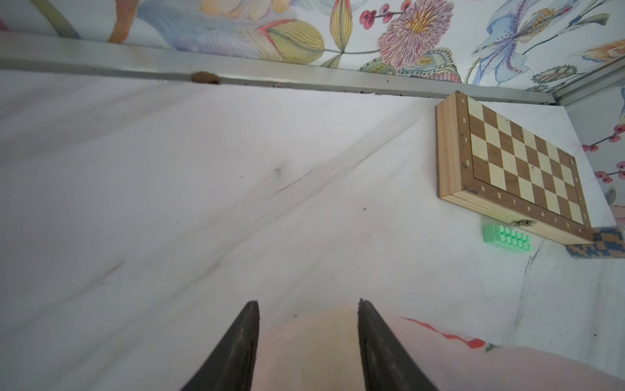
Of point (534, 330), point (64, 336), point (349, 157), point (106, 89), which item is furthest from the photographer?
point (534, 330)

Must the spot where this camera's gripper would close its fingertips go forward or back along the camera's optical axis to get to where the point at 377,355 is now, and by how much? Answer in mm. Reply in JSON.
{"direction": "back", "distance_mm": 24}

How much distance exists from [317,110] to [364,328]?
0.178 meters

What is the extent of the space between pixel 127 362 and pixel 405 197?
24.2cm

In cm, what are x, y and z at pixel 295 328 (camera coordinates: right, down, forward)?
(-1.0, 9.4, 15.9)

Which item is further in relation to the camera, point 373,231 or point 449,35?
point 449,35

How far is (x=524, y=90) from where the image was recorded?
42.4 cm

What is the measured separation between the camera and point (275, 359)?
0.492 feet

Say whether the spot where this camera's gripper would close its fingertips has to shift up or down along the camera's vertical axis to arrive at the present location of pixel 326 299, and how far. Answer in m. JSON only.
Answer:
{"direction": "down", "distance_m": 0.030}

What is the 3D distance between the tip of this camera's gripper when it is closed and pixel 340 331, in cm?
9.4

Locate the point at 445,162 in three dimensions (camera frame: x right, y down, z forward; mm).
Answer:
(152, -29, 244)

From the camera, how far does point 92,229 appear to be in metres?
0.132

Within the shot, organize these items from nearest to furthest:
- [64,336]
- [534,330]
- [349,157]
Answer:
[64,336], [349,157], [534,330]

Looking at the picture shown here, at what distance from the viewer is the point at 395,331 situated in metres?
0.186

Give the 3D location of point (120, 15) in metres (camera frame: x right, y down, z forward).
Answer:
(-0.145, -0.126, 0.168)

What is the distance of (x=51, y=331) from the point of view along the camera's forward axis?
116 millimetres

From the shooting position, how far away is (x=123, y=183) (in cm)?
14.4

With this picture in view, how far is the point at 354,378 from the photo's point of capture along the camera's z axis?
0.543ft

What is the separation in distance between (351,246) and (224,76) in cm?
18.4

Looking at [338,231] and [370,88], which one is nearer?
[338,231]

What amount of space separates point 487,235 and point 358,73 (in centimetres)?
23.5

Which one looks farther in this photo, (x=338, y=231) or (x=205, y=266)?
(x=338, y=231)

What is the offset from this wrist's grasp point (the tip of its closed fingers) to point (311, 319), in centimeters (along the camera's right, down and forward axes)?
(0.1, 4.0, 6.9)

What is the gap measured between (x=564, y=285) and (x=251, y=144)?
0.428m

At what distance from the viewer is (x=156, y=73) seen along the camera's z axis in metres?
0.182

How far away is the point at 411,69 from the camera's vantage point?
306 mm

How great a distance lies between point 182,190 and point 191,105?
64 mm
